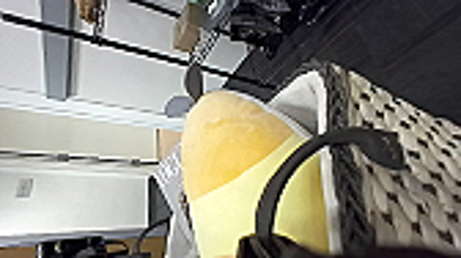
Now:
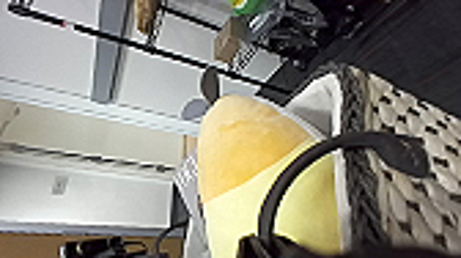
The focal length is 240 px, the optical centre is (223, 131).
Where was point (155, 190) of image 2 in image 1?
[130, 186]
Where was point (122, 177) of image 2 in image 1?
[92, 174]
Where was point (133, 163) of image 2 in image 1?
[103, 159]
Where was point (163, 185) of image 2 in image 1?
[138, 180]
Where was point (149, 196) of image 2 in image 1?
[124, 192]
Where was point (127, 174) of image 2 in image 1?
[98, 171]
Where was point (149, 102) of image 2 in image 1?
[113, 97]
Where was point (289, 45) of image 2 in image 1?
[253, 31]
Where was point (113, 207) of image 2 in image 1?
[86, 207]
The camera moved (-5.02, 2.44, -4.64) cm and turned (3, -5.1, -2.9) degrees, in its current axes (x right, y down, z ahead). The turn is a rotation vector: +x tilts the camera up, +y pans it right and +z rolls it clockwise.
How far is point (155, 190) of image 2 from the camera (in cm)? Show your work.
In image 1: (130, 186)
Lens distortion: small
With the camera's turn undone = (130, 186) rotated by (-3, 5.1, 2.9) degrees = (150, 193)
Disparity in x = 150 - 155 = -5 px, too small to triangulate
Depth by eye ≈ 295.6 cm
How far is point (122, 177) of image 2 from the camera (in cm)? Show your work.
In image 1: (92, 174)
Lens distortion: small
With the camera's turn undone = (92, 174) rotated by (-3, 5.1, 2.9) degrees = (115, 179)
Disparity in x = 115 - 122 = -7 px, too small to triangulate
Depth by eye ≈ 287.6 cm
